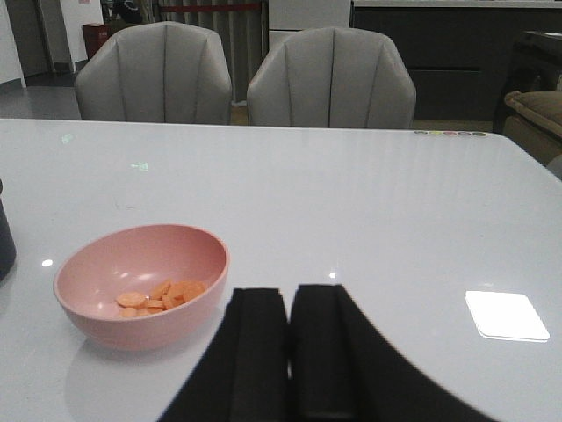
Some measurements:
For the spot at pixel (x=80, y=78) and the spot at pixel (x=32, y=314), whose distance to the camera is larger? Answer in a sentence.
Between the spot at pixel (x=80, y=78) and the spot at pixel (x=32, y=314), the one lying at greater depth is the spot at pixel (x=80, y=78).
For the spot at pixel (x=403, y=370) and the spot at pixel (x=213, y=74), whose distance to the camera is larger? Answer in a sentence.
Between the spot at pixel (x=403, y=370) and the spot at pixel (x=213, y=74), the one lying at greater depth is the spot at pixel (x=213, y=74).
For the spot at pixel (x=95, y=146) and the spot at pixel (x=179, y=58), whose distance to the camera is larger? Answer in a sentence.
Between the spot at pixel (x=95, y=146) and the spot at pixel (x=179, y=58), the one lying at greater depth is the spot at pixel (x=179, y=58).
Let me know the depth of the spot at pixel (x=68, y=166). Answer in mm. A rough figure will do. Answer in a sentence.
From the lens, the spot at pixel (x=68, y=166) is about 707 millimetres away.
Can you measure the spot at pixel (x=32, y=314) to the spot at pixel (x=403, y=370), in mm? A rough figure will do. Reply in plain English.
Straight-line distance, the spot at pixel (x=32, y=314) to the spot at pixel (x=403, y=370): 392 millimetres.
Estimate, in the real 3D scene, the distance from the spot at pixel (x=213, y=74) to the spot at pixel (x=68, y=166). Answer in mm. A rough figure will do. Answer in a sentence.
The actual distance between the spot at pixel (x=213, y=74) and the spot at pixel (x=68, y=166) is close to 656 millimetres.
